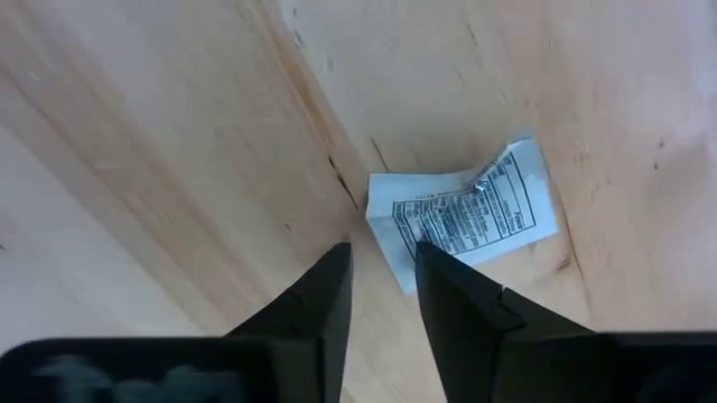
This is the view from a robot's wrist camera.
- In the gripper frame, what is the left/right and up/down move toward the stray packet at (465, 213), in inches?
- You'd go 0.7 inches to the right and 0.7 inches up.
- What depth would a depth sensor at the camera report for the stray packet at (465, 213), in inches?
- It's roughly 3.7 inches from the lens.
